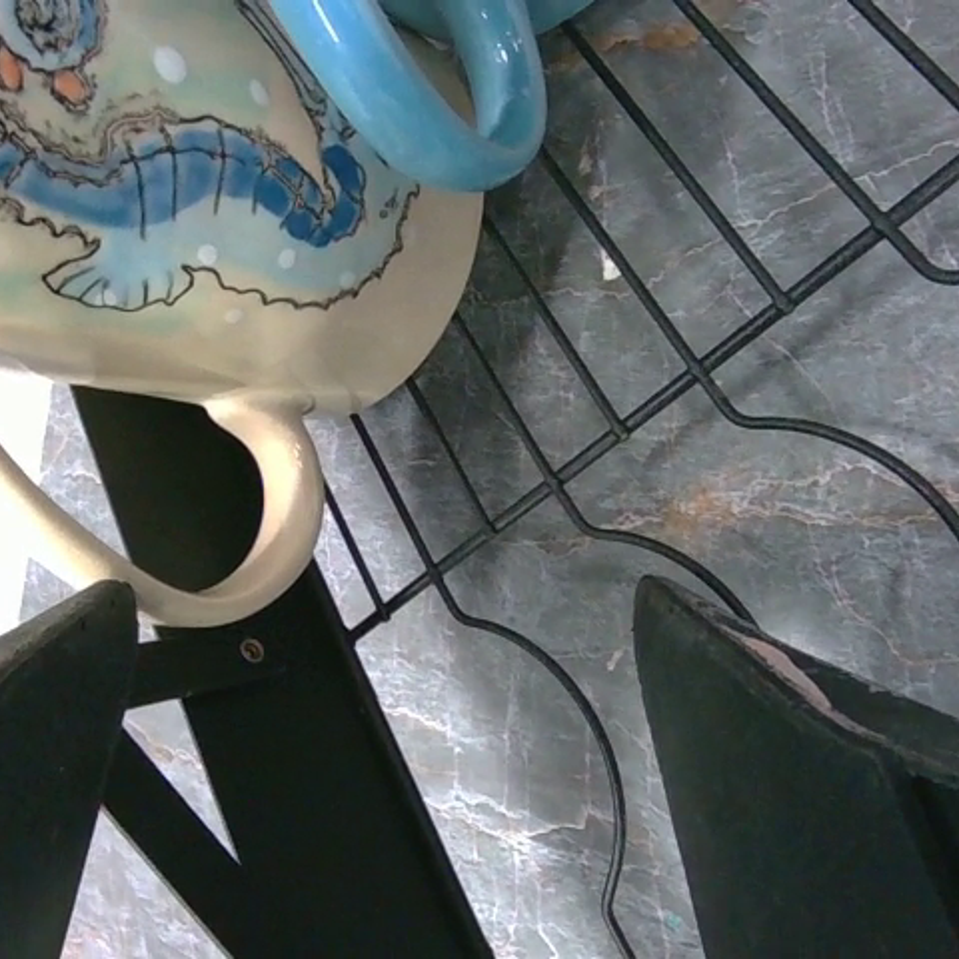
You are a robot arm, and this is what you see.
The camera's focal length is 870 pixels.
(1) If this photo were printed on thin paper and viewed through the back against a light, would the coral-patterned cup seen at 60,188 appear to the left or right of the light blue cup seen at 454,154?
Solution: right
(2) Counting the coral-patterned cup seen at 60,188 and the light blue cup seen at 454,154, how many lie further right in the image than the light blue cup seen at 454,154: none or one?
Solution: none
